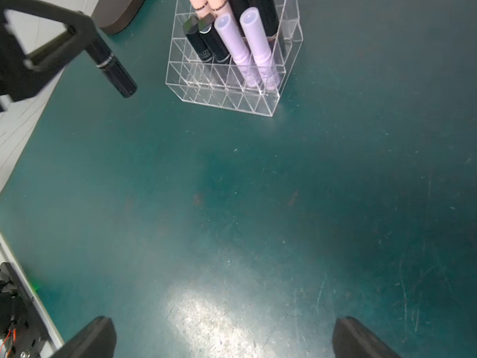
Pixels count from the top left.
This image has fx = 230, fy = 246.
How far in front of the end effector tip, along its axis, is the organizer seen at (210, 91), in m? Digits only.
0.288
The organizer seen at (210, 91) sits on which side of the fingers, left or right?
left
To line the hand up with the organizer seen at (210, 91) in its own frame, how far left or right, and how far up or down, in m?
0.014 left and 0.071 up
